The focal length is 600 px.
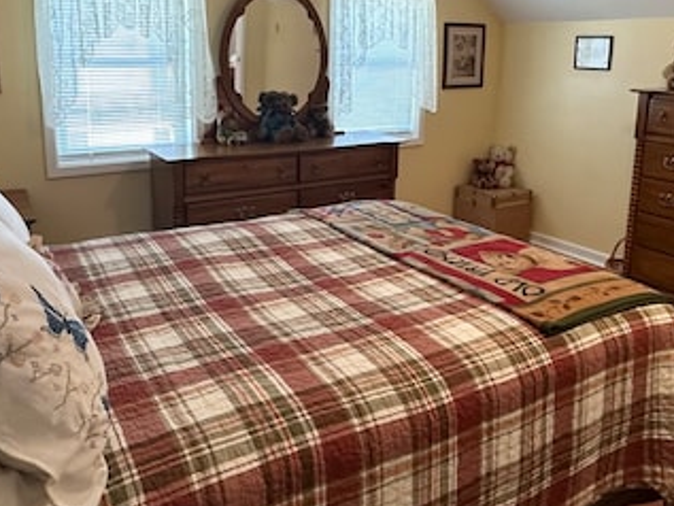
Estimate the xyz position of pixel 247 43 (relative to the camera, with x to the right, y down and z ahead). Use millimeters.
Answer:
(-549, -1305, 3571)

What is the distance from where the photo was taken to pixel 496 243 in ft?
7.15

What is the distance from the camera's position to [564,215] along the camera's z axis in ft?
14.8

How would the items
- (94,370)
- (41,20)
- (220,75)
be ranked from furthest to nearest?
1. (220,75)
2. (41,20)
3. (94,370)

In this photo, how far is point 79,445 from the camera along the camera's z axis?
1021 mm

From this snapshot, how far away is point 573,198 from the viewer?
441cm

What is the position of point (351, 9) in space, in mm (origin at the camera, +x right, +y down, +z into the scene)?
(105, -1664, 3868)

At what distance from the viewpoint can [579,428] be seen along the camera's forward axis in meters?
1.56

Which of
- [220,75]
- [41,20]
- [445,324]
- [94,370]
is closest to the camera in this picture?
[94,370]

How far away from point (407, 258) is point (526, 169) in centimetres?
303

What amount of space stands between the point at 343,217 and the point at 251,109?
4.89ft

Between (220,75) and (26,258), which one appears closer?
(26,258)

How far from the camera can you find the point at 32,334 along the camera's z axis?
3.34 feet

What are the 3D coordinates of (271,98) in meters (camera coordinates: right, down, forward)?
(-0.40, -0.97, 3.63)

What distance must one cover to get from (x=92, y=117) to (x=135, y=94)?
0.27 meters

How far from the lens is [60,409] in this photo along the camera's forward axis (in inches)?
39.5

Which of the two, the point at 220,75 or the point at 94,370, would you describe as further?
the point at 220,75

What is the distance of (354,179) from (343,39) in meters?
1.02

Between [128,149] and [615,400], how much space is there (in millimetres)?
2851

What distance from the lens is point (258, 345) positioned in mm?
1507

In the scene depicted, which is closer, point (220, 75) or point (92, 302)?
point (92, 302)

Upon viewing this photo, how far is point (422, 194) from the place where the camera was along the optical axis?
4670 mm

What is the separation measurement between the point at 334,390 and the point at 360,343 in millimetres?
209
